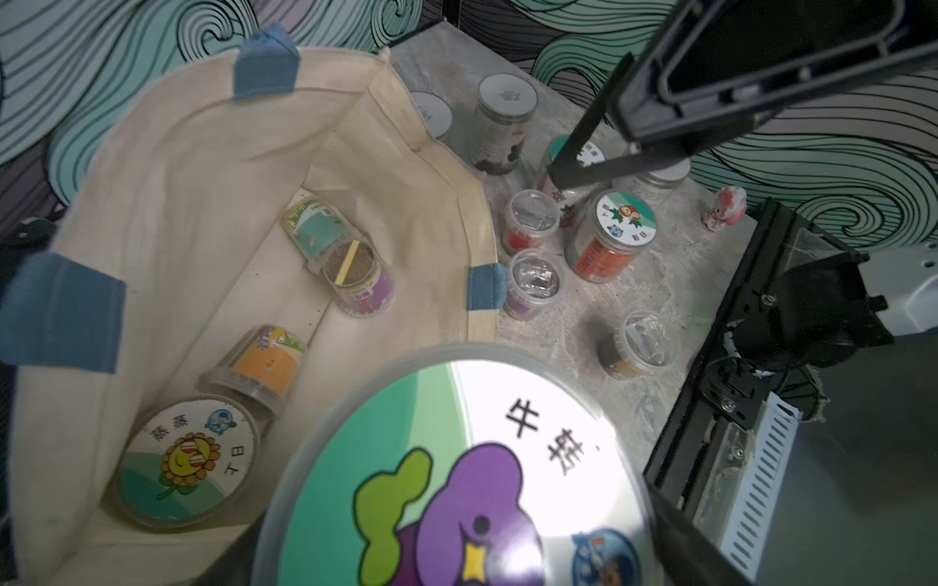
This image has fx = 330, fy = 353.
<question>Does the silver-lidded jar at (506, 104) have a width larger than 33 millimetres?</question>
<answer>Yes</answer>
